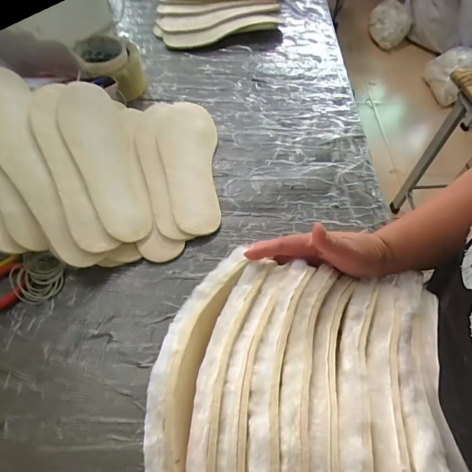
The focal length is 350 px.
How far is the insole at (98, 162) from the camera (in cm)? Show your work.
Edges: (82, 81), (122, 241)
True span: about 22.8 cm
Span in pixels = sqrt((122 - 82)^2 + (241 - 81)^2) = 165 px
Distance from the camera = focal length * true span / span in pixels = 350 * 22.8 / 165 = 48.4 cm
